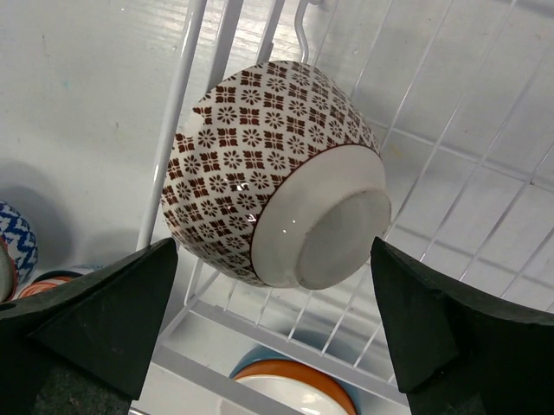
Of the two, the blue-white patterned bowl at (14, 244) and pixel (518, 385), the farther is the blue-white patterned bowl at (14, 244).
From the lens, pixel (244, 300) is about 309 mm away.
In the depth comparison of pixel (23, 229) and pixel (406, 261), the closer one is pixel (406, 261).
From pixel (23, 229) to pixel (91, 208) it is 58 mm.
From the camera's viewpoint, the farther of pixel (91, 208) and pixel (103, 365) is pixel (91, 208).
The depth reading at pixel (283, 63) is 149 mm.
